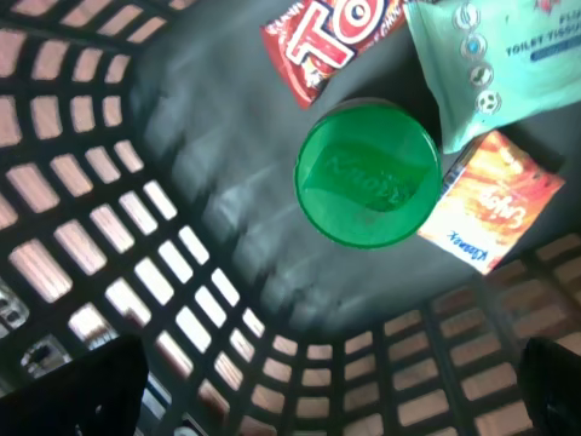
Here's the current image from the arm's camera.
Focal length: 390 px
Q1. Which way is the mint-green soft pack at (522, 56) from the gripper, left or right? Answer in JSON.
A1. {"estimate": "right"}

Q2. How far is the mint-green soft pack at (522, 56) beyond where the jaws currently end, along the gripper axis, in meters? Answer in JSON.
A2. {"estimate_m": 0.156}

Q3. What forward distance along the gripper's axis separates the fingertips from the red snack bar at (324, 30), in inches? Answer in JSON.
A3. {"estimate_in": 6.5}

